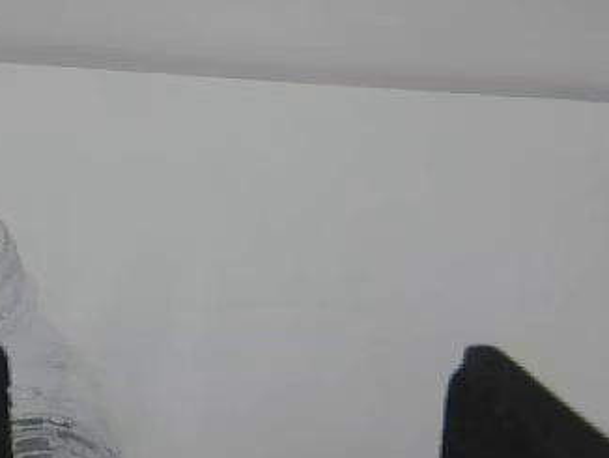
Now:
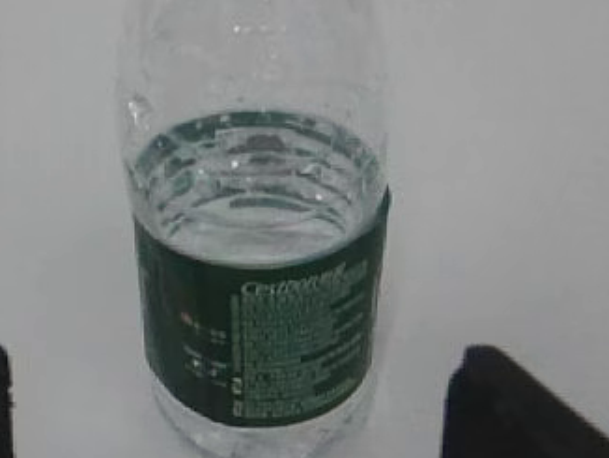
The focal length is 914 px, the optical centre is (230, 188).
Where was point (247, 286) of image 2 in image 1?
out of view
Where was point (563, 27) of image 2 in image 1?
[316, 192]
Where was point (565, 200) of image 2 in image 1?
[316, 387]
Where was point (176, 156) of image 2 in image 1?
out of view
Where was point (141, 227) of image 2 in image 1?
out of view
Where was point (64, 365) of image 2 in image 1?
out of view
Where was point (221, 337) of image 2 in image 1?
out of view
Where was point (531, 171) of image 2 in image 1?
[288, 357]
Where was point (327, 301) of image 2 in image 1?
out of view
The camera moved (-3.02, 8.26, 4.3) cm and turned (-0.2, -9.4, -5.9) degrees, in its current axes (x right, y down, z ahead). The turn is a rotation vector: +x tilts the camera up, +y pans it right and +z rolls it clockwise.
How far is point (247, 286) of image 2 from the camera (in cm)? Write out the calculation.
Same point in image 1: out of view, so can't triangulate
Depth by eye ≈ 19.3 cm
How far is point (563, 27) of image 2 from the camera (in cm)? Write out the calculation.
Same point in image 1: (316, 192)
Lens distortion: small
Without the rotation = (316, 192) rotated by (0.2, 9.4, 5.9) degrees = (470, 206)
Disparity in y = 206 - 27 = 179 px
Pixels from centre = 206 - 188 = 18 px
Depth = (focal length × move down - pixels from centre × move ahead) / disparity = (914 × 8.26 - 18 × 4.3) / 179 = (7549.64 - 77.4) / 179 = 7472.24 / 179 = 41.7 cm
